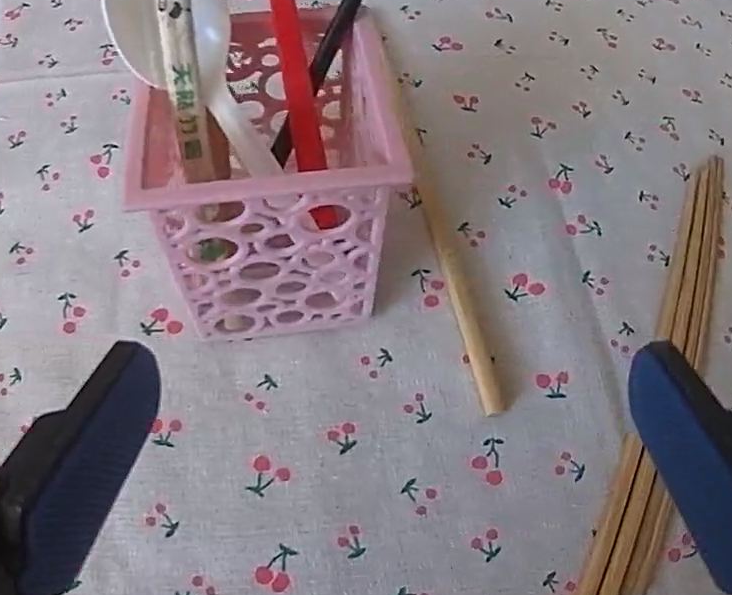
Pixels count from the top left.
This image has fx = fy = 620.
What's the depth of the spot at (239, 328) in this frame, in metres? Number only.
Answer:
0.233
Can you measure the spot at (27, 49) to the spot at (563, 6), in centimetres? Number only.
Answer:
33.5
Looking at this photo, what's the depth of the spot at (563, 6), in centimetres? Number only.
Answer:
34.8
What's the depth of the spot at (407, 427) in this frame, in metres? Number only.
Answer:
0.228
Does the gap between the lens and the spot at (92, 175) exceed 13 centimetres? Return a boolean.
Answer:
True
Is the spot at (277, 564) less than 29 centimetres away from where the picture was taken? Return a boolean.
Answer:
True
